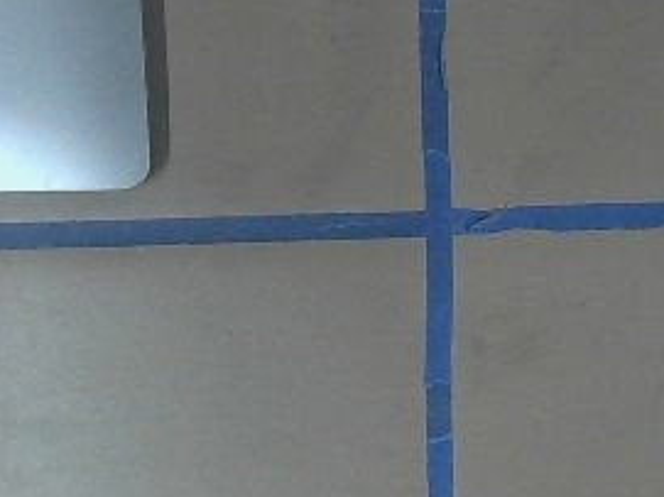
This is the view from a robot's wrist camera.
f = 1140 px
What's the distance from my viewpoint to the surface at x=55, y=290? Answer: approximately 438 millimeters
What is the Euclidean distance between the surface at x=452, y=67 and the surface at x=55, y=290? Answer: approximately 171 millimeters
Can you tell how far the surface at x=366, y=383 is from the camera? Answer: approximately 441 millimeters
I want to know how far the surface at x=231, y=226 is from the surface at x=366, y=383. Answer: approximately 79 millimeters
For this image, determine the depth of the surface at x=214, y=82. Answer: approximately 431 millimeters
